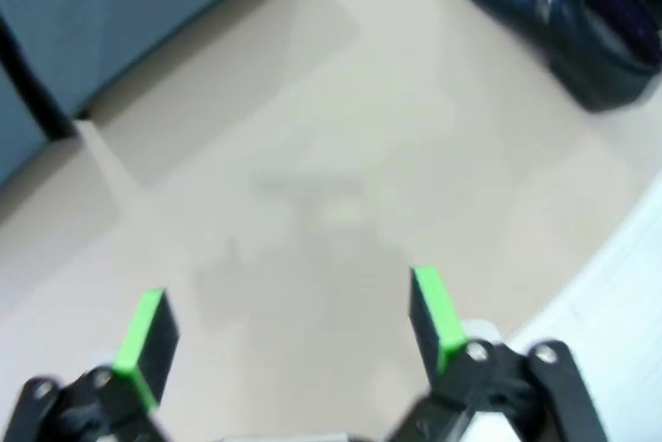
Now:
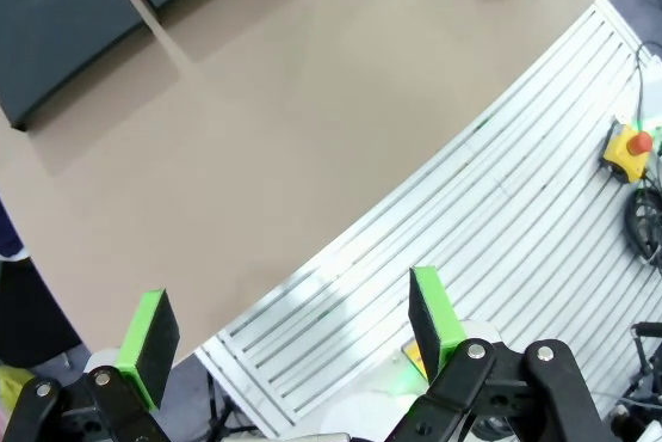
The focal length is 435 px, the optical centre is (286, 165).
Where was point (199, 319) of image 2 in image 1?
out of view
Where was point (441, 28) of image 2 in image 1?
[546, 123]
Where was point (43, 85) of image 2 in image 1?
out of view
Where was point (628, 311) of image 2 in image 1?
out of view
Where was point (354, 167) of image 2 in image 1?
[397, 369]
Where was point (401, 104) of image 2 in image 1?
[477, 266]
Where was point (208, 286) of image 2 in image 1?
out of view
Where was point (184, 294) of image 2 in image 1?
out of view
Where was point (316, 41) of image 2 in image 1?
[346, 155]
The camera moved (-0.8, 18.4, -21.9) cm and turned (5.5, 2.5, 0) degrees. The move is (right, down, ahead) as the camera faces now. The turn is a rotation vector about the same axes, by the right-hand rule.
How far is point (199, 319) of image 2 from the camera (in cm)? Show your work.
In image 1: out of view, so can't triangulate
Estimated depth ≈ 47.8 cm
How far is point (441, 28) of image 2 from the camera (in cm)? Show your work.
In image 1: (546, 123)
Lens distortion: too large to triangulate
Estimated depth ≈ 55.0 cm
